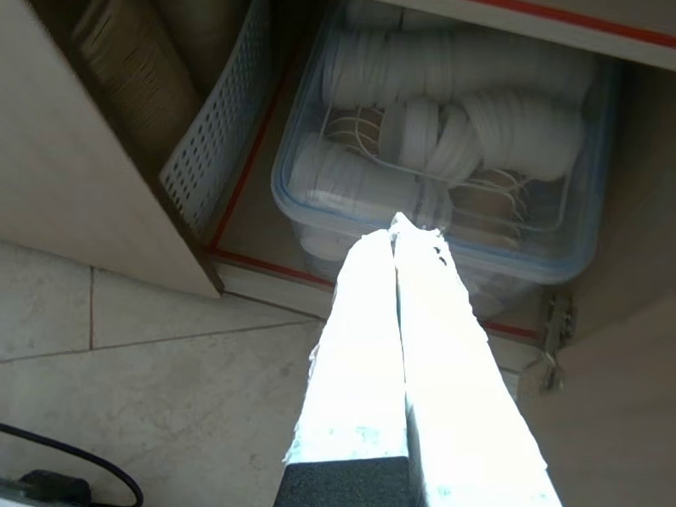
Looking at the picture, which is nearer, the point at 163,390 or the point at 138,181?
the point at 138,181

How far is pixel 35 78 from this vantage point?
335 millimetres

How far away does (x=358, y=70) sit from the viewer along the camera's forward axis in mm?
584

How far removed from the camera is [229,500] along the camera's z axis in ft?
2.246

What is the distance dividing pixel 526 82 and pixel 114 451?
26.20 inches

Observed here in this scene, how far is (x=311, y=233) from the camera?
1.981ft

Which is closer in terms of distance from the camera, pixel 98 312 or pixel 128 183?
pixel 128 183

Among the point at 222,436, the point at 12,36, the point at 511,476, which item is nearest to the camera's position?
the point at 511,476

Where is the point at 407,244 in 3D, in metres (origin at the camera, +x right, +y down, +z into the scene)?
(0.016, -0.002, 0.123)

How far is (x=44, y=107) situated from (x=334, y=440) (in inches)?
14.46

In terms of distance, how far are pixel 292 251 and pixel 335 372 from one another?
2.098 ft

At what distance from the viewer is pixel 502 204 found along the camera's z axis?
1.838 ft

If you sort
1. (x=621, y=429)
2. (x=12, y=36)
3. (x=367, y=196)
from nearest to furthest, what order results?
(x=12, y=36), (x=621, y=429), (x=367, y=196)

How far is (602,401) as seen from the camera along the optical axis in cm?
45.9

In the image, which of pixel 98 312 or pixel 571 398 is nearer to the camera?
pixel 571 398

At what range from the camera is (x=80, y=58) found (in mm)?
322

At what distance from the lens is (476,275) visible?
570 mm

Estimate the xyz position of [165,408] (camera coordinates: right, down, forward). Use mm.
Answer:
(-229, 207, 729)

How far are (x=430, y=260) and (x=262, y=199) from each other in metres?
0.666

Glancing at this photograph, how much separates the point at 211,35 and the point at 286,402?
460 mm

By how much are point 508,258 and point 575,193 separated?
11.4 centimetres

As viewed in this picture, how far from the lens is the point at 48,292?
789 mm

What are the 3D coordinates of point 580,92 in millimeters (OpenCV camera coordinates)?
(254, -167, 572)
